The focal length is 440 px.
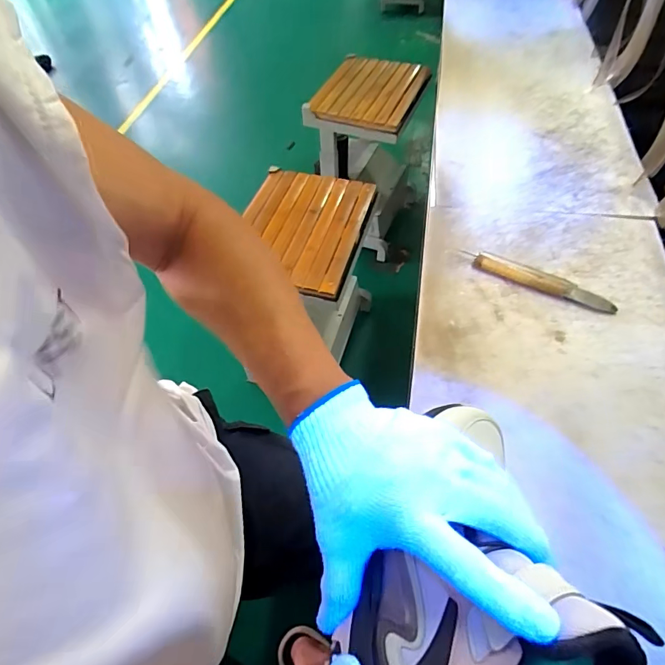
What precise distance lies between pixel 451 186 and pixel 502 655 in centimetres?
58.3

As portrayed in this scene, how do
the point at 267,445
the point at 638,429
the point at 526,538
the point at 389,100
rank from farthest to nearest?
the point at 389,100 > the point at 267,445 > the point at 638,429 > the point at 526,538

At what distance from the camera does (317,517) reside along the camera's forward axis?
310mm

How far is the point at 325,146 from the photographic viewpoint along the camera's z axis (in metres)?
1.353

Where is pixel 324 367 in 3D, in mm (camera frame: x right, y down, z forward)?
(-6, 27, 340)

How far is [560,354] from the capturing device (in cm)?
48.2

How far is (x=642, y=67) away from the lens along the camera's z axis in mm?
789

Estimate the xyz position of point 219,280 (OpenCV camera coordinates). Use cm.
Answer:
(-9.4, -4.4, 36.5)

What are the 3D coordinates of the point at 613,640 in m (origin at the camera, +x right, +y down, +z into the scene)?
(0.135, 0.148, 0.210)

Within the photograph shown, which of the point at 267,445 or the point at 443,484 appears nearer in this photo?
the point at 443,484

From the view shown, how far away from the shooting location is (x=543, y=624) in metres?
0.218

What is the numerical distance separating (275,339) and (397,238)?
4.577 ft

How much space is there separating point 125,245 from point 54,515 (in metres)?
0.188

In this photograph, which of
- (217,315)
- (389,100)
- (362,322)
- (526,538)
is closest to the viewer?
(526,538)

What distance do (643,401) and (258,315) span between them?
0.395 meters

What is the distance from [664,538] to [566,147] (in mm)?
588

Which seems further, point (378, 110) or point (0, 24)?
point (378, 110)

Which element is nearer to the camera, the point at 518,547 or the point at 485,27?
the point at 518,547

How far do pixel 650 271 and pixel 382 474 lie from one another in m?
0.471

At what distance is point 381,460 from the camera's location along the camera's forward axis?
0.976 feet

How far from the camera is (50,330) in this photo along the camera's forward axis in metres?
0.260

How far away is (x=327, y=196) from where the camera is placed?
1.062 m

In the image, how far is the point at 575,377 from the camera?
464 mm
